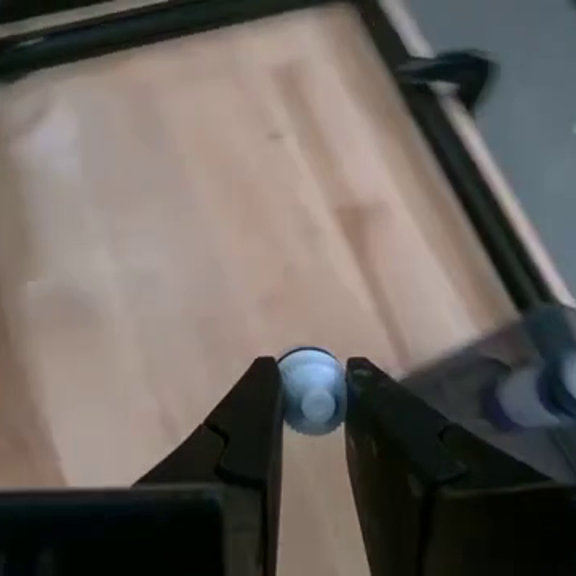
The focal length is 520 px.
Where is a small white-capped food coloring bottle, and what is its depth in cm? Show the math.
Pixel: (308, 386)
Edges: (312, 348), (312, 434)
Span in the image = 434 - 348 = 86 px
Actual span ≈ 1.7 cm
Distance = focal length · actual span / span in the image = 520 · 1.7 / 86 = 10.3 cm
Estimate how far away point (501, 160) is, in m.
1.419
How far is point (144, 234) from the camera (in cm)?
36.2
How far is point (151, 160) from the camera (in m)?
0.382
